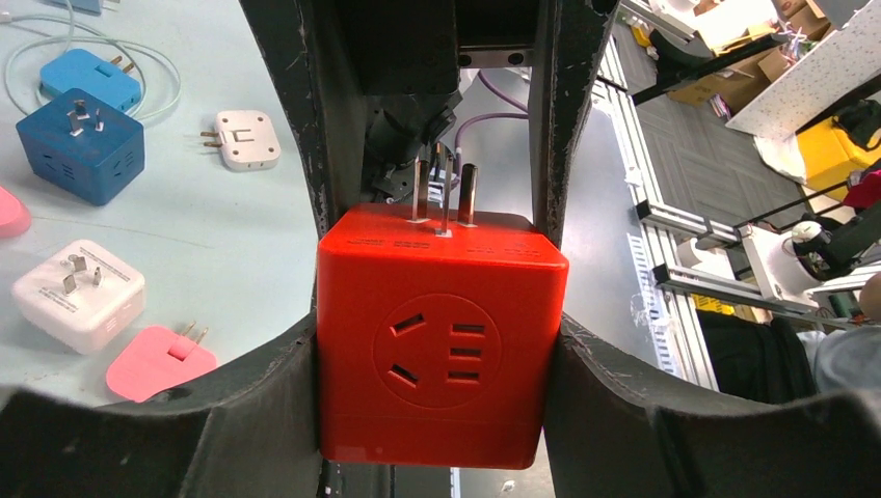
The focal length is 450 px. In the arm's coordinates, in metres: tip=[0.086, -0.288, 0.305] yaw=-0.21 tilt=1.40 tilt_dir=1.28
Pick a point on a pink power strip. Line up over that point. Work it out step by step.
Pink power strip: pixel (14, 212)
Spot straight below the gripper: (439, 306)
Gap right in the image ≈ -0.225 m
Gap up in the image ≈ 0.130 m
Image right, in the arm's axes = (cos(yaw), sin(yaw)) = (cos(-0.21), sin(-0.21)) = (0.978, -0.208)
Image up, in the arm's axes = (-sin(yaw), cos(yaw)) = (0.208, 0.978)
Move = gap right × image right + gap up × image up = -0.225 × (0.978, -0.208) + 0.130 × (0.208, 0.978) = (-0.193, 0.174) m
Goal = tip + move = (0.086, -0.288) + (-0.193, 0.174) = (-0.107, -0.114) m
Distance to move = √((-0.193)² + 0.174²) = 0.260 m
Lined up already (within 0.02 m)? 0.260 ≥ 0.02, so no
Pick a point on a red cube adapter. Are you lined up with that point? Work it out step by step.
Red cube adapter: pixel (442, 305)
Spot straight below the gripper: (439, 306)
Gap right in the image ≈ -0.018 m
Gap up in the image ≈ -0.017 m
Image right, in the arm's axes = (cos(yaw), sin(yaw)) = (cos(-0.21), sin(-0.21)) = (0.978, -0.208)
Image up, in the arm's axes = (-sin(yaw), cos(yaw)) = (0.208, 0.978)
Move = gap right × image right + gap up × image up = -0.018 × (0.978, -0.208) + (-0.017) × (0.208, 0.978) = (-0.021, -0.013) m
Goal = tip + move = (0.086, -0.288) + (-0.021, -0.013) = (0.065, -0.301) m
Distance to move = √((-0.021)² + (-0.013)²) = 0.025 m
Lined up (within 0.02 m)? 0.025 ≥ 0.02, so no
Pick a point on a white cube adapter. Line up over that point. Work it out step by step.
White cube adapter: pixel (78, 295)
Spot straight below the gripper: (439, 306)
Gap right in the image ≈ -0.160 m
Gap up in the image ≈ 0.065 m
Image right, in the arm's axes = (cos(yaw), sin(yaw)) = (cos(-0.21), sin(-0.21)) = (0.978, -0.208)
Image up, in the arm's axes = (-sin(yaw), cos(yaw)) = (0.208, 0.978)
Move = gap right × image right + gap up × image up = -0.160 × (0.978, -0.208) + 0.065 × (0.208, 0.978) = (-0.143, 0.097) m
Goal = tip + move = (0.086, -0.288) + (-0.143, 0.097) = (-0.057, -0.191) m
Distance to move = √((-0.143)² + 0.097²) = 0.173 m
Lined up already (within 0.02 m)? 0.173 ≥ 0.02, so no
